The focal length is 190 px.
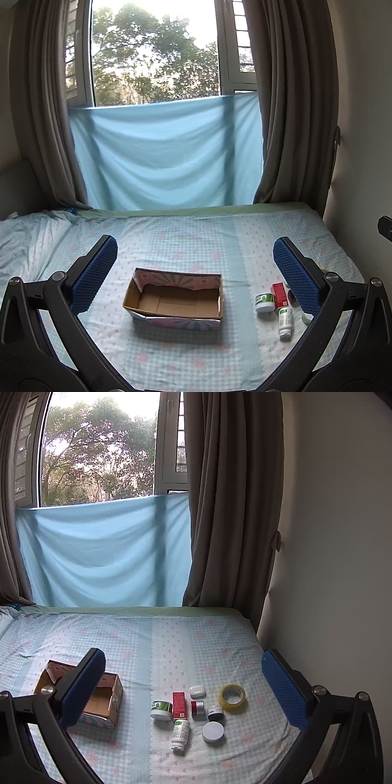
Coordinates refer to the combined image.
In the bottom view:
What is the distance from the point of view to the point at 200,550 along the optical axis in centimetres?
92.4

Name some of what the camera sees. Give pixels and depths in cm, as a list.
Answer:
- bed (109, 636): 80.6 cm
- light blue cloth (103, 554): 106.4 cm
- yellow tape roll (232, 696): 59.3 cm

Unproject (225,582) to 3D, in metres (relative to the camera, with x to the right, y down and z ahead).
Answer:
(0.167, -0.029, 1.052)

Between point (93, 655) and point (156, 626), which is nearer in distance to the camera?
point (93, 655)

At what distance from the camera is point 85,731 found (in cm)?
39.2

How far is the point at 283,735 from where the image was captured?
0.427 meters

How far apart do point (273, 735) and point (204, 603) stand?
31.78 inches

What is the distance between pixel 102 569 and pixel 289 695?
4.061 feet

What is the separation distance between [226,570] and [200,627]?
343mm

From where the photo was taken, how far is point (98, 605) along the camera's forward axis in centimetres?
121.5

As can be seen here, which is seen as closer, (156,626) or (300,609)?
(300,609)

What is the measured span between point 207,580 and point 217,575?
0.195ft

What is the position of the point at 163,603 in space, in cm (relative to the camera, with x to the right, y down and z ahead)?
(-23.0, 10.8, 129.7)

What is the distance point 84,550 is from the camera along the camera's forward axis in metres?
1.026

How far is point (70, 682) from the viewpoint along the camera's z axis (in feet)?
0.224

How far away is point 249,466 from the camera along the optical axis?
0.755 metres

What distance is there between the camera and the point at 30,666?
537 millimetres

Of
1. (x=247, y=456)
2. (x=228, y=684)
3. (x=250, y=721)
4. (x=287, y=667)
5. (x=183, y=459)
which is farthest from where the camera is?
(x=183, y=459)
